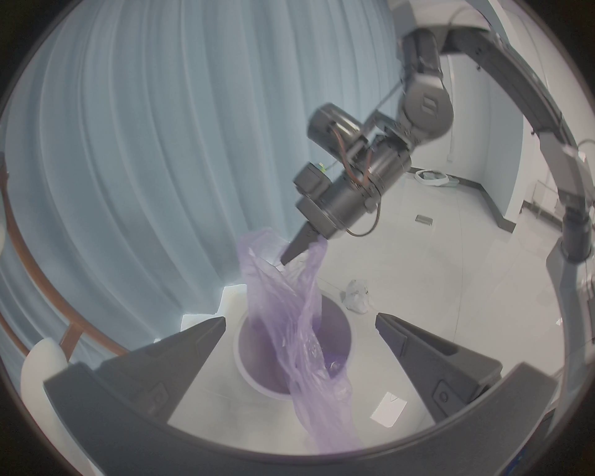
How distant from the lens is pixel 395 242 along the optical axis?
770 millimetres

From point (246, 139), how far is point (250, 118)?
0.219 ft

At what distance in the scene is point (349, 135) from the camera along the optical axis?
0.15m

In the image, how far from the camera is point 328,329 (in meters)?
0.36

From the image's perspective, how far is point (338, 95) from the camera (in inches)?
24.62

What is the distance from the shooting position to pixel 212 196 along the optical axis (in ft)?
1.39

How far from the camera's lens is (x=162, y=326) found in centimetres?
39.0

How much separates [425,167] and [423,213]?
3.637 feet

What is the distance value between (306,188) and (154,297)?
1.884 feet

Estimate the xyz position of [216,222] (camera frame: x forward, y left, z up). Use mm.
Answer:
(477, 257, 51)

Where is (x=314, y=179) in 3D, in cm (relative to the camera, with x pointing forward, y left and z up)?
(18.6, -2.1, 7.1)

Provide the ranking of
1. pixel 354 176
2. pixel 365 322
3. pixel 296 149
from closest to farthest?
pixel 354 176, pixel 365 322, pixel 296 149

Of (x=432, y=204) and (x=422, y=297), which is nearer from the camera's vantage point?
(x=422, y=297)

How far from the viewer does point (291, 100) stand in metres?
0.48

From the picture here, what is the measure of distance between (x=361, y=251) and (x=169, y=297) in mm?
847

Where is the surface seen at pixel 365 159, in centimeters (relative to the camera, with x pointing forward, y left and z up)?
(17.7, -8.4, 9.8)

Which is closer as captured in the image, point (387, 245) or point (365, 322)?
point (365, 322)

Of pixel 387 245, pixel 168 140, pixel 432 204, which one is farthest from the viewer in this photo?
pixel 432 204

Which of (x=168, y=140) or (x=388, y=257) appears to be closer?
(x=168, y=140)

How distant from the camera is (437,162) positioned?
1.42 m

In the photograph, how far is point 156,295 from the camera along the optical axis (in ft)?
1.33

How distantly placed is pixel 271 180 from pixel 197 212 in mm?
268

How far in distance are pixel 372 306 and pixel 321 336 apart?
0.24 meters
